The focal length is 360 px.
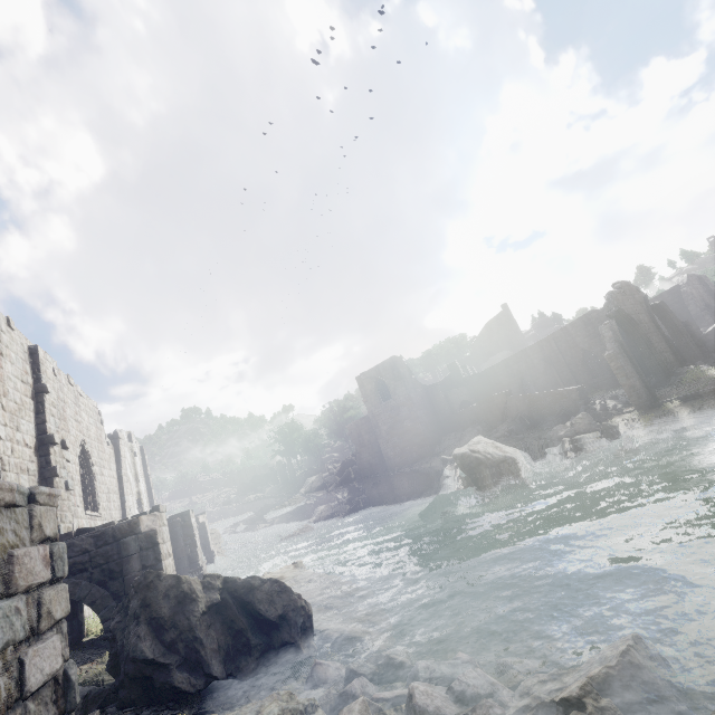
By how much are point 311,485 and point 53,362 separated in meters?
37.9

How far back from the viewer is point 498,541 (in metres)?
14.1

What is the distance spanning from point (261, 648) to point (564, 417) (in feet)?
84.6

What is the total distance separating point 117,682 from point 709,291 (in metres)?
47.0

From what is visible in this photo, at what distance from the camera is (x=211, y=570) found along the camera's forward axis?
21391 mm

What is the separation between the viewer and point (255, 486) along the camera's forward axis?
7369 cm

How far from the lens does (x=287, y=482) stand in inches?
2574

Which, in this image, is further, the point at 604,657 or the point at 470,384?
the point at 470,384

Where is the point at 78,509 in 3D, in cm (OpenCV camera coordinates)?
(-1064, 582, 1365)

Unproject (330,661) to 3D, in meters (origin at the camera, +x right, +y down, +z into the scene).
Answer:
(-0.51, 5.70, 6.69)

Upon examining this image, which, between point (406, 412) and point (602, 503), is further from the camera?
point (406, 412)

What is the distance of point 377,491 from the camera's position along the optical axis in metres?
35.4

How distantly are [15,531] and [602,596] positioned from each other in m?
10.9

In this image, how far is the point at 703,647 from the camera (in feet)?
18.4

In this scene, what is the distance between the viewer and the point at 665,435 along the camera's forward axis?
17.5 m

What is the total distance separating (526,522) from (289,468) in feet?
174

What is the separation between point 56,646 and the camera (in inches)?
174

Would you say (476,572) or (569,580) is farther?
(476,572)

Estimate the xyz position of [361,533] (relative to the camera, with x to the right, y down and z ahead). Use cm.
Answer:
(26, 1177, 2391)

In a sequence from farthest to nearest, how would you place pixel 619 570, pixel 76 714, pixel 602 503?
pixel 602 503 > pixel 619 570 > pixel 76 714

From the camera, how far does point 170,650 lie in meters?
6.79

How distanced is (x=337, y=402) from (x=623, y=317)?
2293 inches

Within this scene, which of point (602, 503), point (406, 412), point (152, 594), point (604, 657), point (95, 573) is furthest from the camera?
point (406, 412)
